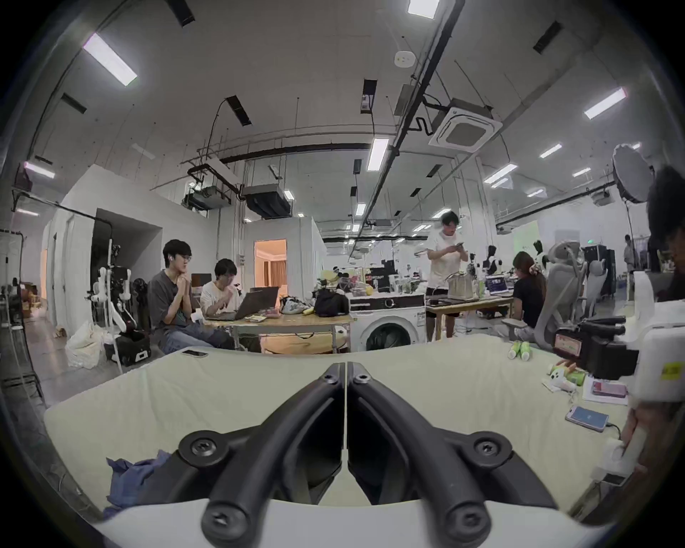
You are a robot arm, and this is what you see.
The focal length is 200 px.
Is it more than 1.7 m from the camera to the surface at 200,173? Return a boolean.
true

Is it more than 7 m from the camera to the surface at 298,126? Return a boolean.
false

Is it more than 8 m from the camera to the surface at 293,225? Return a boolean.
false

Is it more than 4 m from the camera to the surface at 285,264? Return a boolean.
true

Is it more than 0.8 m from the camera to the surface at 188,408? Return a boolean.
false

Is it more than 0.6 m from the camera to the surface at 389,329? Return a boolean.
true

